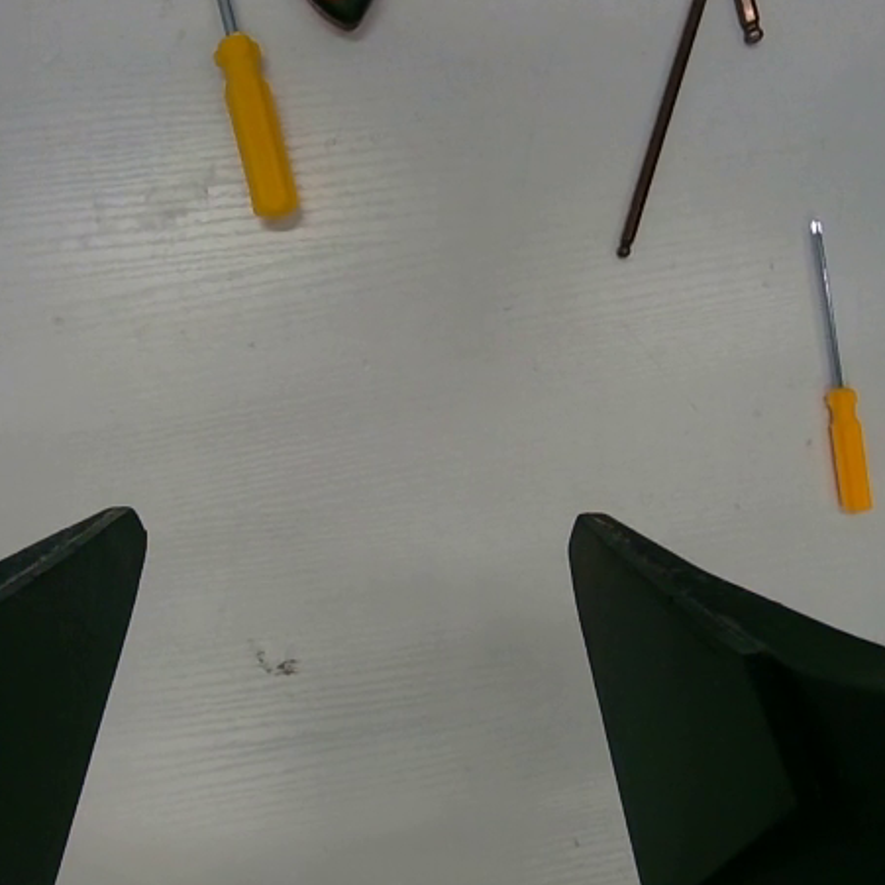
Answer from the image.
Align with the orange-handled screwdriver at pixel (x=248, y=95): left or right?
=> Left.
How far must I translate sideways so my jaws align with the smaller orange screwdriver at pixel (x=842, y=399)? Report lengths in millimetres.
=> Right 190 mm.
Determine whether the red-and-black handle is positioned to the right of the gripper in the frame.
=> No.
